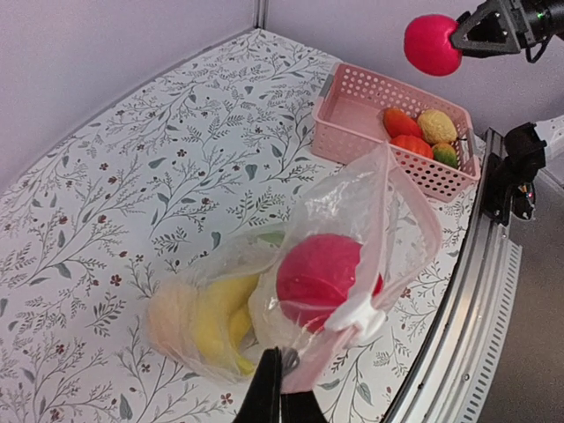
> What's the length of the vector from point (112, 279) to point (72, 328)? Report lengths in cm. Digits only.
9.0
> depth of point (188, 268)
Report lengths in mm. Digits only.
377
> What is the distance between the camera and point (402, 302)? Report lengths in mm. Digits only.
376
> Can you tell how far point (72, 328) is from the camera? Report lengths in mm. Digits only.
310
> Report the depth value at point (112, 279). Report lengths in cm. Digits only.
35.5
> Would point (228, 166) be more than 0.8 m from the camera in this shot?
no
